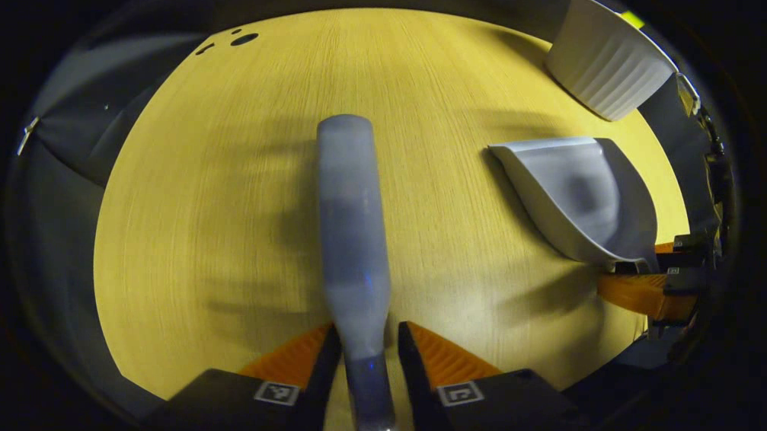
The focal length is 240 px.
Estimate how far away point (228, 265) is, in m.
0.165
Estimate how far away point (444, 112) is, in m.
0.212
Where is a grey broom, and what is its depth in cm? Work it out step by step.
Position in the image: (352, 228)
Edges: (326, 299), (390, 295)
Size in pixels = sqrt((390 - 326)^2 + (299 - 295)^2) = 64 px
Real size: about 3.2 cm
Distance = focal length * real size / size in pixels = 240 * 3.2 / 64 = 12.0 cm
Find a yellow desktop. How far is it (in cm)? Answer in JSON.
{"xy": [226, 205], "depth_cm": 17.8}
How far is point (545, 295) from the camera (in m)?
0.164
